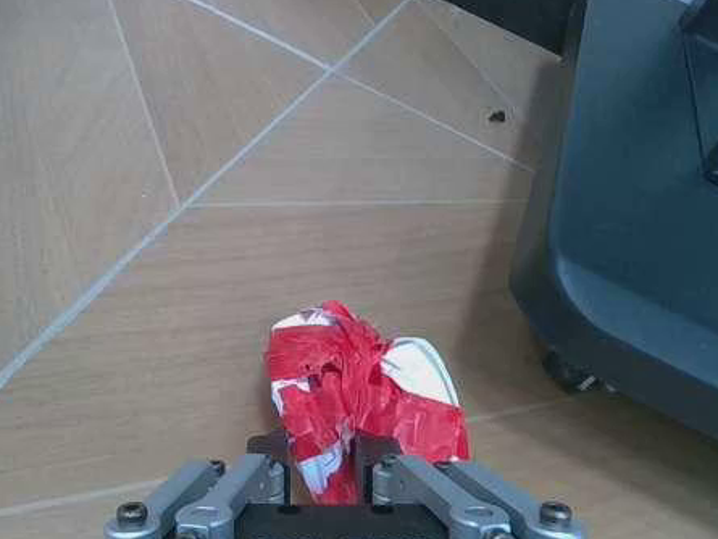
Q: How much farther off is pixel 92,255 than the crumpled red-and-white wrapper at 354,389 in inches? Use a full sentence.
A: In this image, pixel 92,255 is behind the crumpled red-and-white wrapper at 354,389 by roughly 2 in.
Q: distance from camera to pixel 66,310 in inches? Use a full sentence.
A: From where the picture was taken, pixel 66,310 is about 10 in away.
Q: Pixel 237,423 and pixel 357,302: which of them is farther from the lens? Use a full sentence.
A: In terms of distance to the camera, between pixel 237,423 and pixel 357,302 the larger belongs to pixel 357,302.
Q: Depth check: is pixel 584,250 in front of pixel 25,78 from the camera's point of view? (yes/no)
A: Yes.
